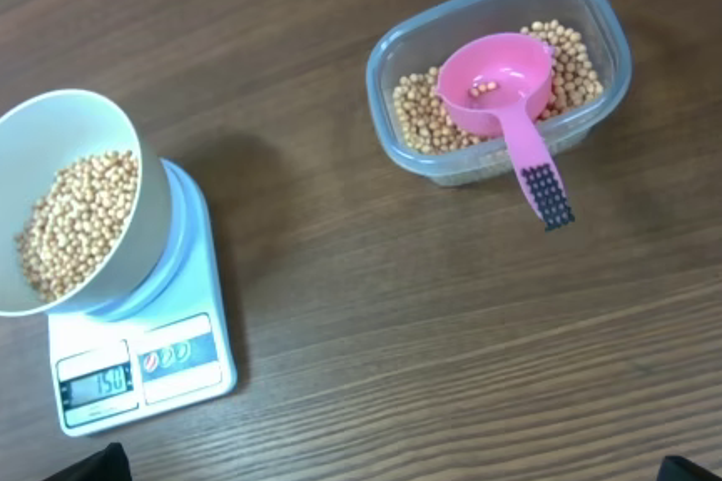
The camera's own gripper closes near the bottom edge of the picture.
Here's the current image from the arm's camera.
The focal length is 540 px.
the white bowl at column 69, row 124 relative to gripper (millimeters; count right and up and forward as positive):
[-252, 9, 355]
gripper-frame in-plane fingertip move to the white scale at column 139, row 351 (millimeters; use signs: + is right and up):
[-196, -150]
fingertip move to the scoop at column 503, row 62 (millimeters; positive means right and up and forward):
[75, 54, 334]
